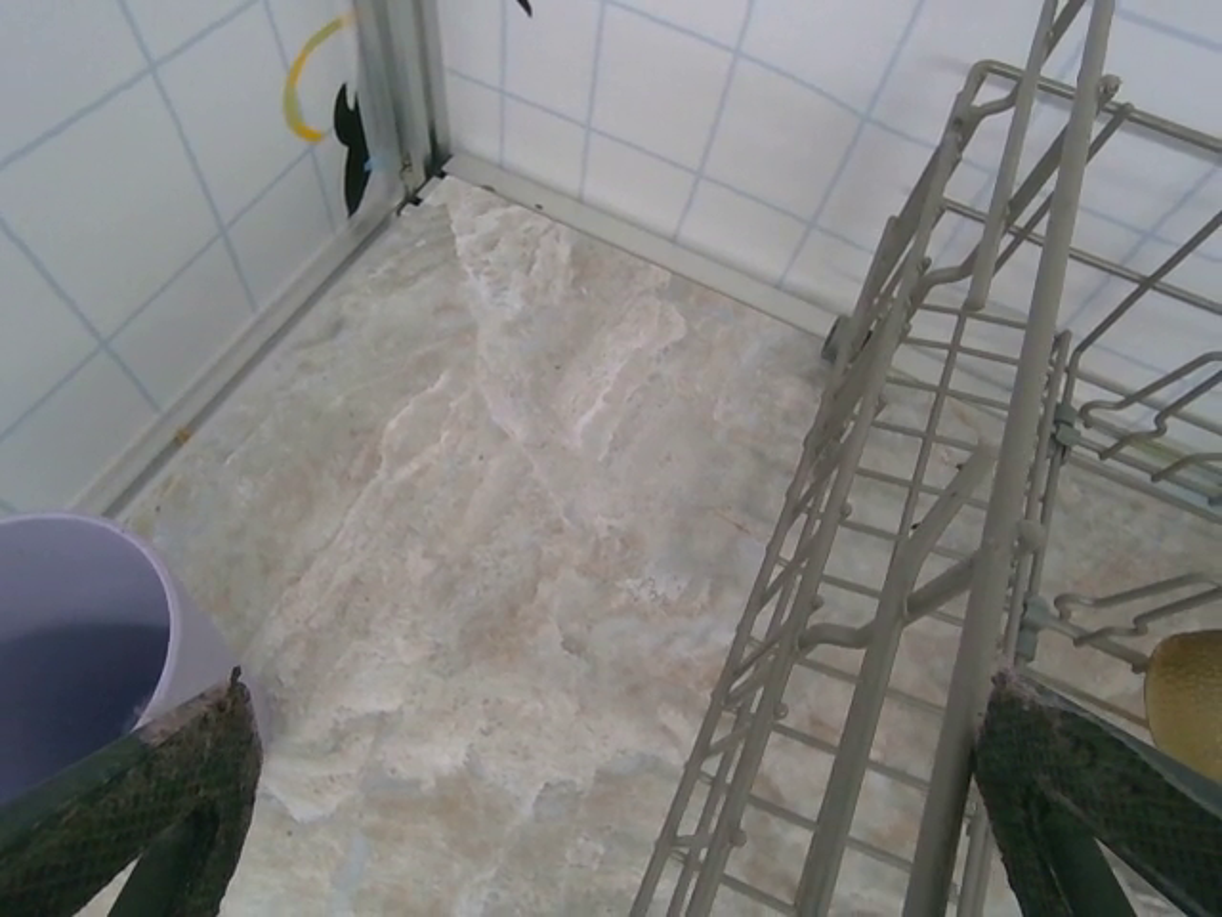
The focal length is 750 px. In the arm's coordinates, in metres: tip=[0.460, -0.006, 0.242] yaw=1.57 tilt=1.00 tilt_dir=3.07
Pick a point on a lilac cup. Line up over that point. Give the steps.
Lilac cup: at (77, 631)
Going straight down, the gripper lands at: (550, 830)
Offset right in the picture ~ -0.172 m
Offset up in the picture ~ 0.059 m
Picture right, in the arm's axes = (cos(yaw), sin(yaw)) = (cos(1.57), sin(1.57)) = (0.001, 1.000)
Picture up, in the arm's axes = (-sin(yaw), cos(yaw)) = (-1.000, 0.001)
Move = offset right * picture right + offset up * picture up = -0.172 * (0.001, 1.000) + 0.059 * (-1.000, 0.001) = (-0.059, -0.172) m
New position = tip + move = (0.460, -0.006) + (-0.059, -0.172) = (0.401, -0.178) m
Length of the move = sqrt((-0.059)**2 + (-0.172)**2) = 0.182 m
Lined up before the move (within 0.02 m)? 0.182 >= 0.02, so no
